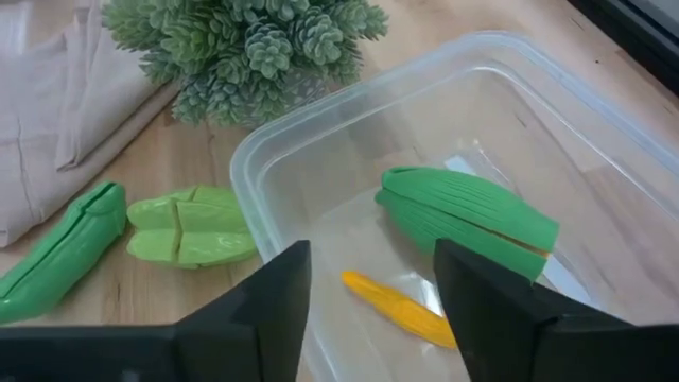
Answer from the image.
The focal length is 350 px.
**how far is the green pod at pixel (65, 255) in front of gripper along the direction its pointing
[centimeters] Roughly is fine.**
7 centimeters

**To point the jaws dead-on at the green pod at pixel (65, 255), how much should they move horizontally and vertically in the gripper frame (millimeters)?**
166 millimeters left, 45 millimeters down

